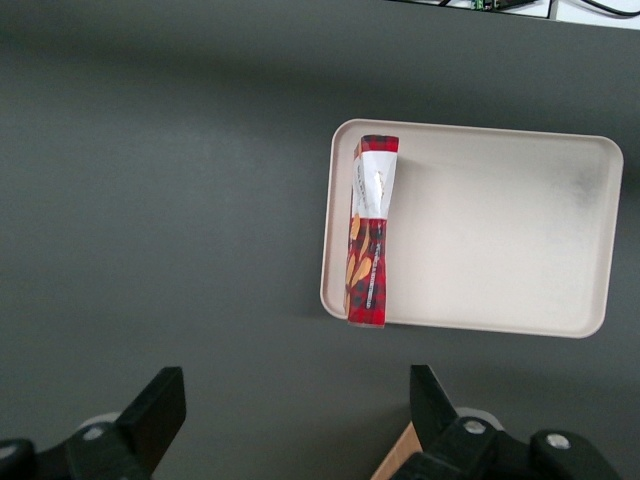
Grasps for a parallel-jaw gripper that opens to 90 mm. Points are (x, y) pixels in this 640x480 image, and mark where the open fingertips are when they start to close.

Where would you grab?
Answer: [[340, 234], [403, 226]]

